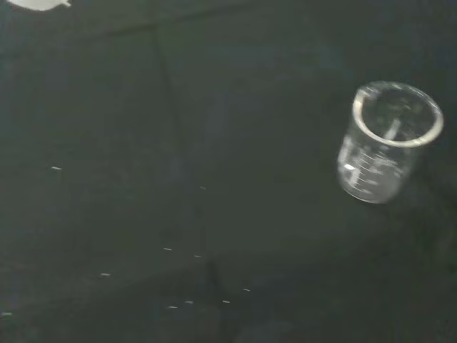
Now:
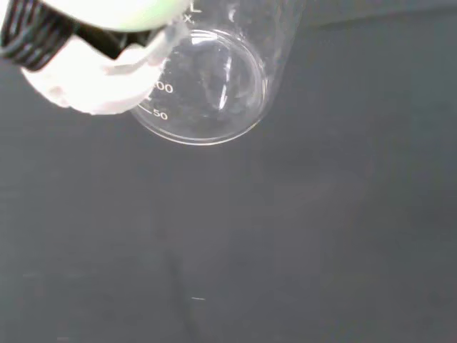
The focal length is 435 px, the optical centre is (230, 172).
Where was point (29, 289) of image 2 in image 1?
[101, 185]
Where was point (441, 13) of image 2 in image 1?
out of view
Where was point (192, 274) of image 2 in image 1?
[204, 174]
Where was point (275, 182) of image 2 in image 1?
[261, 113]
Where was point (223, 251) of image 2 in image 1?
[224, 160]
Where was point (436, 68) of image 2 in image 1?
[395, 18]
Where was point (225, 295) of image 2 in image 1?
[225, 187]
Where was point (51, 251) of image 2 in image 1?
[112, 163]
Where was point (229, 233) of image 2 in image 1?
[228, 148]
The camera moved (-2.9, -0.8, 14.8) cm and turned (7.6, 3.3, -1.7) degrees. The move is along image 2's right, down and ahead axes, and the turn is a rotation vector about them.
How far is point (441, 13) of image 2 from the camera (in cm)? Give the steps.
Same point in image 1: out of view, so can't triangulate
Estimated depth ≈ 52.7 cm
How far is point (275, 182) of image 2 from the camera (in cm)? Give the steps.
Same point in image 1: (261, 113)
Lens distortion: small
Corrected for the turn = (261, 113) rotated by (-7.6, -3.3, 1.7) degrees = (237, 172)
Disparity in x = 237 − 275 = -38 px
Pixels from centre = 237 − 230 = 7 px
Depth = (focal length × move right − pixels from centre × move ahead) / disparity = (435 × (-2.9) − 7 × 14.8) / (-38) = (-1261.5 − 103.6) / (-38) = -1365.1 / (-38) = 35.9 cm
